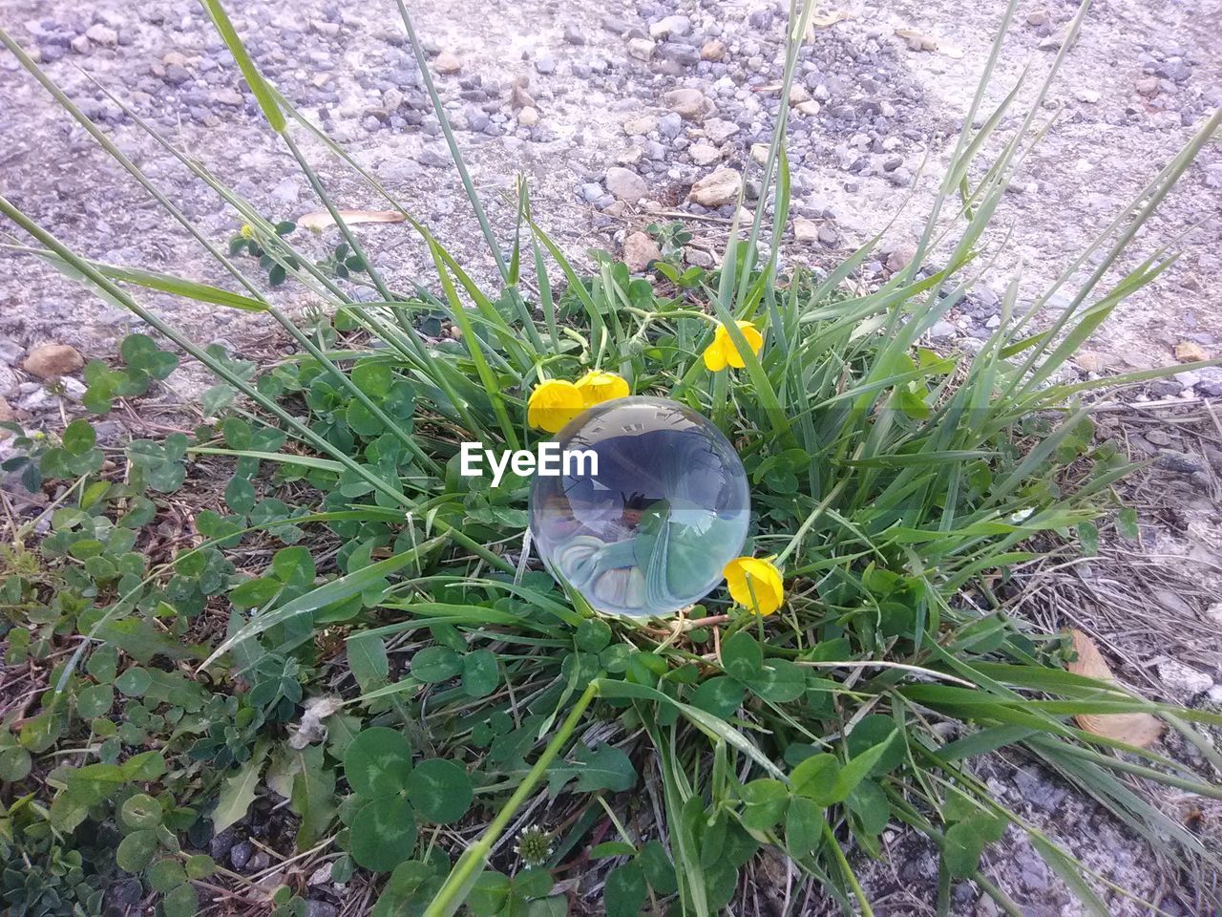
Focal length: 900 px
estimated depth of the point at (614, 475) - 31.6 cm
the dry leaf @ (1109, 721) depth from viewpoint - 34.6 cm
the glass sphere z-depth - 31.7 cm
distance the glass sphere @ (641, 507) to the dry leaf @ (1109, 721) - 20.1 cm
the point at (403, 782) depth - 29.1 cm
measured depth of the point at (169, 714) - 32.7 cm
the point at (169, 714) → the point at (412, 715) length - 8.8 cm
